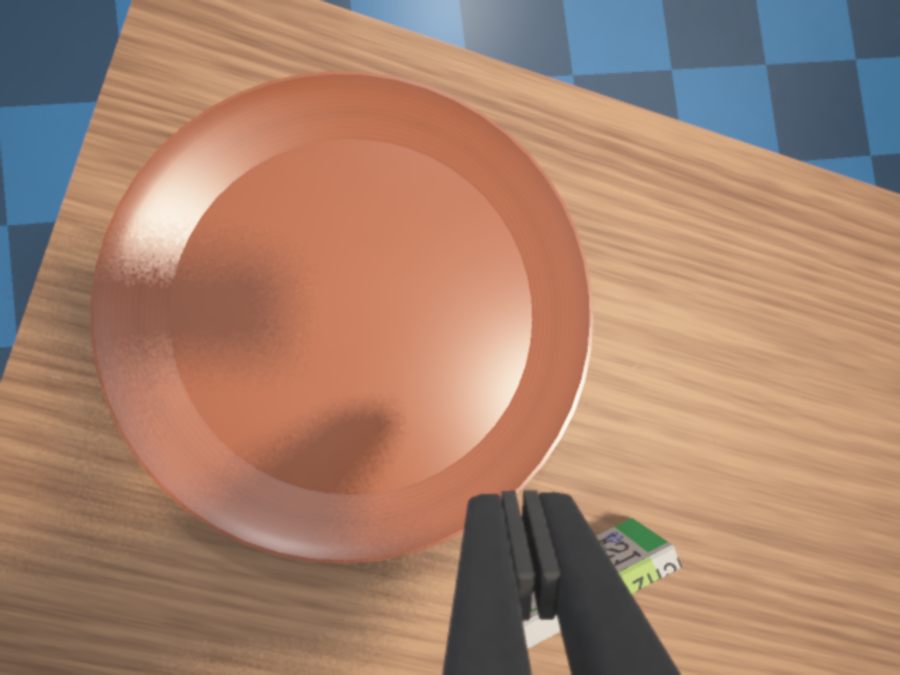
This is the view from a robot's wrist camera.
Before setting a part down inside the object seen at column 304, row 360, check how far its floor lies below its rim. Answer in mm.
9
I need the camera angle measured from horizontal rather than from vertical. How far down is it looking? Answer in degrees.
83
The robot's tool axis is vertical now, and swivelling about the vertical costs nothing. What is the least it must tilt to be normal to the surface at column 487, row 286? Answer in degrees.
0
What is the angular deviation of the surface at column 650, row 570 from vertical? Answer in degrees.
89
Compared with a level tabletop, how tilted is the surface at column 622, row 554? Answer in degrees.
90
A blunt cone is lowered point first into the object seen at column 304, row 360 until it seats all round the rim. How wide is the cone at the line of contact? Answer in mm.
145
